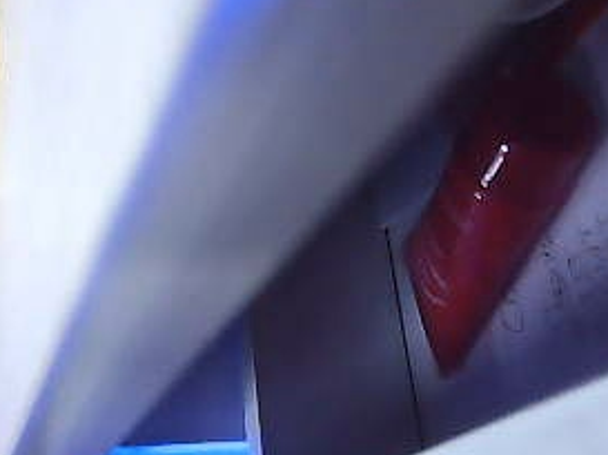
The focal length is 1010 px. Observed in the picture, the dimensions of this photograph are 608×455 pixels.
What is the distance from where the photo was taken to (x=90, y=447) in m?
0.226

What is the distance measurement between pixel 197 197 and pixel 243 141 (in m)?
0.013

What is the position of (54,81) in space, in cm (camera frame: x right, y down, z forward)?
(-4.2, -2.4, 16.6)

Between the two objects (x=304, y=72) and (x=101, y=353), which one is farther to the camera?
(x=101, y=353)

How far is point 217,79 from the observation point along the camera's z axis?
80 millimetres

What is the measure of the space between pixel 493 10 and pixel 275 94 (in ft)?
0.062

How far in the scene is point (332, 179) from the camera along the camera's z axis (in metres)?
0.099

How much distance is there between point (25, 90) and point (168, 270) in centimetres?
12.2

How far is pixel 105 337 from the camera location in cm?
14.8

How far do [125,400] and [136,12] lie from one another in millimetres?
108

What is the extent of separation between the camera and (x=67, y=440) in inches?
8.48

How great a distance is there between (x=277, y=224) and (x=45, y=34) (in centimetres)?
9.3

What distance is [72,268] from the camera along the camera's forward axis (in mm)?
135

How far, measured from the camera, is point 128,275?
0.123 meters

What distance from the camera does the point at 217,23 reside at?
0.073 metres

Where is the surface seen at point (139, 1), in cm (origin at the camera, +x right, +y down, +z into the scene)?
(-1.5, -2.1, 9.2)

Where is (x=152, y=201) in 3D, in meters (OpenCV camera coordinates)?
(-0.015, -0.003, 0.103)

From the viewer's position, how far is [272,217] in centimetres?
10.7

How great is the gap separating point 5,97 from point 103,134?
223 mm
